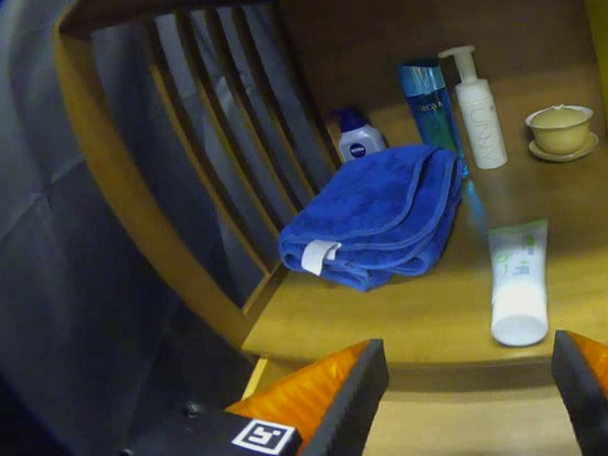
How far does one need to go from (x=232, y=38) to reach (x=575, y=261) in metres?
0.475

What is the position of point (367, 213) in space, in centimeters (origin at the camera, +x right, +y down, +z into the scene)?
(6.0, -1.6, 32.9)

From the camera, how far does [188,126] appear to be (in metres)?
0.350

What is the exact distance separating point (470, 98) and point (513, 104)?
7.2cm

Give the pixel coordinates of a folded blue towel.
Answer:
[376,218]

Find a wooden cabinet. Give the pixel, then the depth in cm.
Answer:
(523,45), 31.3 cm

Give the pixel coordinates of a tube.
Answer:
(519, 283)

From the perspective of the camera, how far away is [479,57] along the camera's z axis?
351 millimetres

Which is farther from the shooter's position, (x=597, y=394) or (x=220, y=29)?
(x=220, y=29)

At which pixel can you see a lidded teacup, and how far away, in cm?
(561,129), 29.4 cm

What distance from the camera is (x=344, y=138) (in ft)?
1.585

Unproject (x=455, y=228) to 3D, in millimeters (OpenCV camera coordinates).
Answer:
(148, 2, 327)

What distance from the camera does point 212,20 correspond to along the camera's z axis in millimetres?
352

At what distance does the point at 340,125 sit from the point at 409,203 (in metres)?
0.227

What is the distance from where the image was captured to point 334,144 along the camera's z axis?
20.61 inches

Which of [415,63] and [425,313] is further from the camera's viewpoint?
[415,63]

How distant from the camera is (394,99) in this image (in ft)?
1.459

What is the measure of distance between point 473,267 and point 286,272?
0.218m

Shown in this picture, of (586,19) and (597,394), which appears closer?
(597,394)

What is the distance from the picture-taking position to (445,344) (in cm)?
21.9

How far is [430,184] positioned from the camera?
319mm
